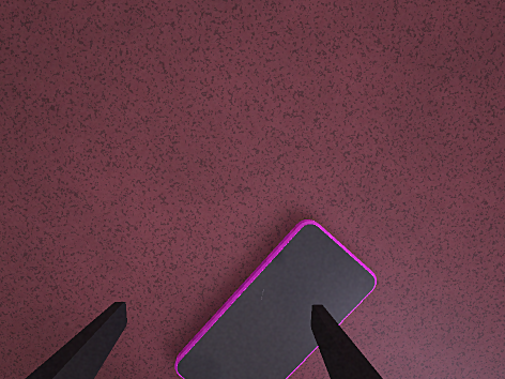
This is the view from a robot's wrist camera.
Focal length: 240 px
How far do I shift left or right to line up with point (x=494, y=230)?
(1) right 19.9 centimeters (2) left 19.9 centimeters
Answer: 1
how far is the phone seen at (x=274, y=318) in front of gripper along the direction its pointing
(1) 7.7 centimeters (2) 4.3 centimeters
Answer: 2
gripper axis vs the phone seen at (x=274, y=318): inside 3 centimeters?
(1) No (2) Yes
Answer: 1
